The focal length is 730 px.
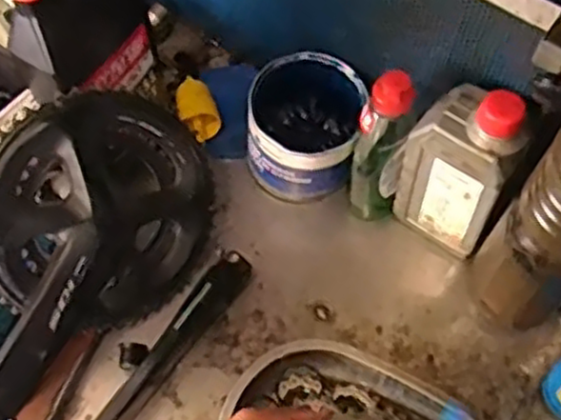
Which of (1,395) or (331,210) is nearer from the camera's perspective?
(1,395)

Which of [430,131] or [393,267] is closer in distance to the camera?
[430,131]

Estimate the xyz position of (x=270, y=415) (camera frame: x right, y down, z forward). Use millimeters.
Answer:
(-7, 132, 477)

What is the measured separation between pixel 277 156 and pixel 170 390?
8.19 inches

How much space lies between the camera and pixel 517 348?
62.7 cm

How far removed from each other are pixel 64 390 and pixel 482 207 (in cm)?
36.0

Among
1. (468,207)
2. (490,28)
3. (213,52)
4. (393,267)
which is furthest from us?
(213,52)

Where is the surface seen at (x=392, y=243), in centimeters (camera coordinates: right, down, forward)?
(10.2, 3.0, 66.8)

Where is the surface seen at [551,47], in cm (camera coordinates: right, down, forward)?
(16.4, -9.9, 44.5)

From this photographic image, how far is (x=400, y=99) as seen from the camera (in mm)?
550

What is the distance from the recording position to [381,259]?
2.170ft

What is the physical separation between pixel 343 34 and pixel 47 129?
0.828 ft

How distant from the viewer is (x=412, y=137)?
0.560 metres

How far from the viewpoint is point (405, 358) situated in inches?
24.13

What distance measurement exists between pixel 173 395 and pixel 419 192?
259 mm

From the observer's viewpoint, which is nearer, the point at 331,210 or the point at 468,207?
the point at 468,207

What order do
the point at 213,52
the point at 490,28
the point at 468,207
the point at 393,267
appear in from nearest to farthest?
the point at 490,28 < the point at 468,207 < the point at 393,267 < the point at 213,52

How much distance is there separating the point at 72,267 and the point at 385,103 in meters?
0.268

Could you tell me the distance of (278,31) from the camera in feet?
2.251

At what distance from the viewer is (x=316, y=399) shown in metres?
0.583

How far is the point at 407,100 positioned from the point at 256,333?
0.759 ft

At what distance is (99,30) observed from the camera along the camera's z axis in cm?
57.1

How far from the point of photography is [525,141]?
1.699 feet
